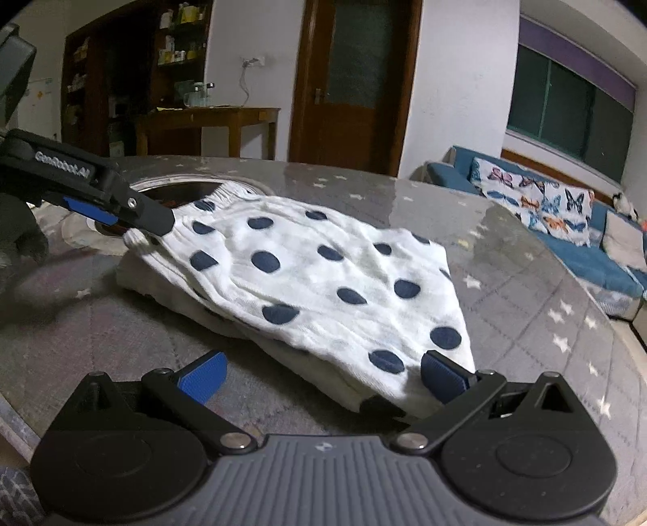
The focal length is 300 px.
depth order the point at column 220, row 148 vs the grey star-patterned tabletop at column 526, row 251 - farther: The point at column 220, row 148.
the point at column 172, row 110 distance from lens: 146 cm.
depth at the point at column 328, row 113: 222 cm.
camera-nearest of the point at column 384, row 94 and the point at column 435, row 257: The point at column 435, row 257.
estimated 3D distance, the point at column 360, row 55 to the grey star-patterned tabletop at column 526, row 251: 237 cm.
range the point at column 220, row 148 to the point at column 328, row 113: 96 cm.
